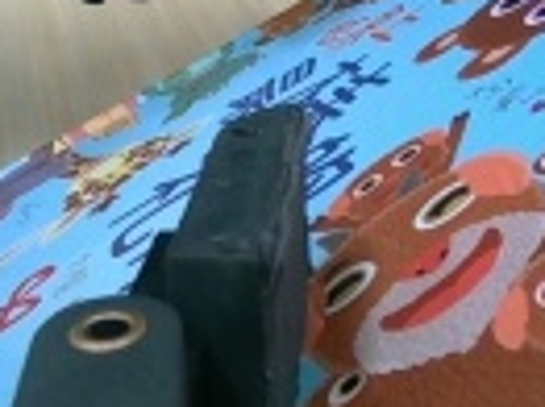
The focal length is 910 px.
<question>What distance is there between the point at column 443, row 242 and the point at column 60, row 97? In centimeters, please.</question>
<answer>30.0 cm.</answer>
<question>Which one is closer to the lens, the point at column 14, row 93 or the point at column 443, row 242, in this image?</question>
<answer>The point at column 443, row 242.</answer>
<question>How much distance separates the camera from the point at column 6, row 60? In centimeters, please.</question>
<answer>40.6 cm.</answer>
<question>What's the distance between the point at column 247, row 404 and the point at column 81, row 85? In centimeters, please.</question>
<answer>32.4 cm.</answer>
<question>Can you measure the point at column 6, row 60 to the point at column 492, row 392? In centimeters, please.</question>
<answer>36.5 cm.</answer>
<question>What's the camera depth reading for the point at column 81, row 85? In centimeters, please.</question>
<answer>38.7 cm.</answer>
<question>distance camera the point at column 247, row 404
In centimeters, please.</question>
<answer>8.0 cm.</answer>
